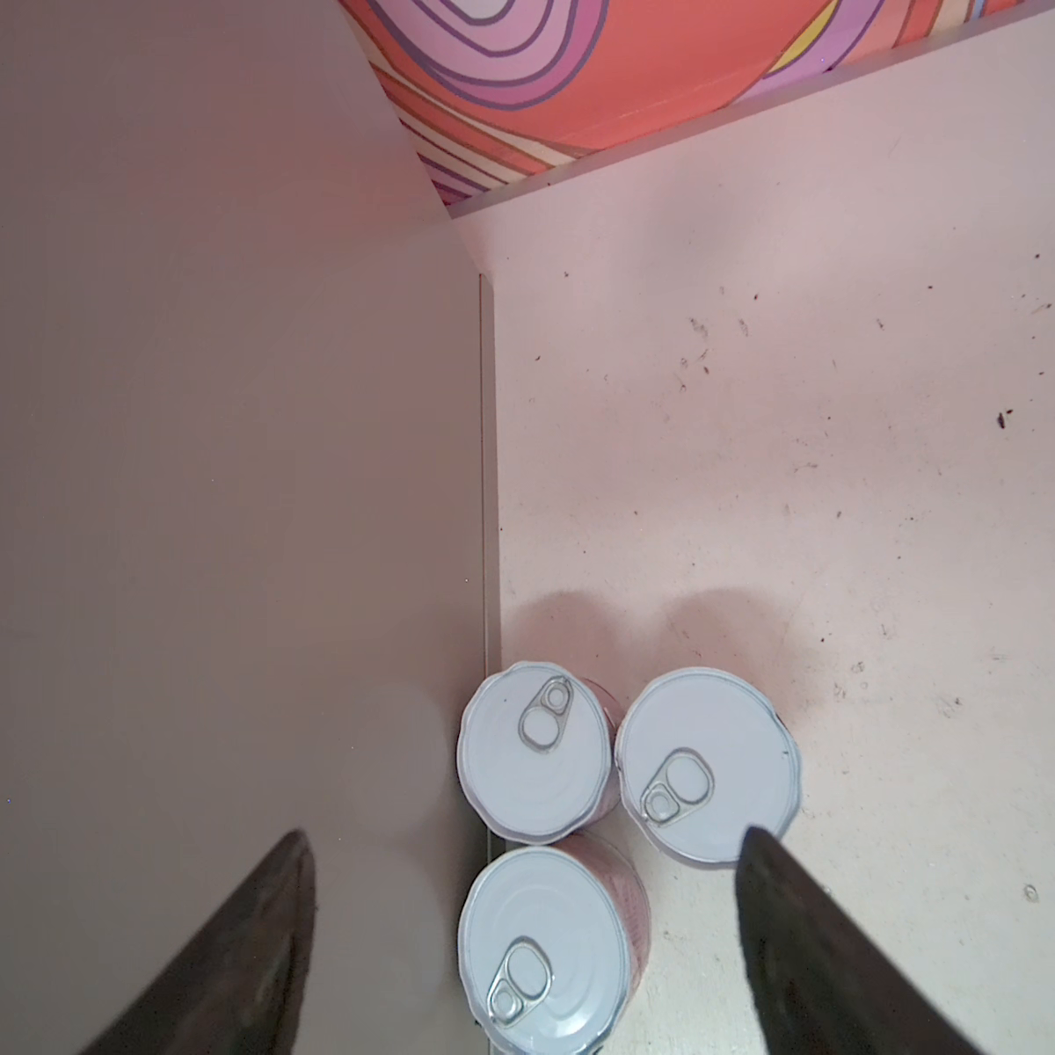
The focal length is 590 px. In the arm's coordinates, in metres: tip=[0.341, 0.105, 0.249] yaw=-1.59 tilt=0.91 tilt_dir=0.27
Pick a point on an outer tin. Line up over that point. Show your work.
Outer tin: at (709, 763)
Going straight down, the gripper lands at: (654, 814)
Error right in the image ≈ 0.025 m
Error up in the image ≈ 0.018 m
Image right, in the arm's axes = (cos(yaw), sin(yaw)) = (cos(-1.59), sin(-1.59)) = (-0.019, -1.000)
Image up, in the arm's axes = (-sin(yaw), cos(yaw)) = (1.000, -0.019)
Move = error right × image right + error up × image up = 0.025 × (-0.019, -1.000) + 0.018 × (1.000, -0.019) = (0.018, -0.025) m
Goal = tip + move = (0.341, 0.105) + (0.018, -0.025) = (0.359, 0.080) m
Length of the move = √(0.018² + (-0.025)²) = 0.031 m
Lined up before moving (within 0.02 m)? 0.031 ≥ 0.02, so no
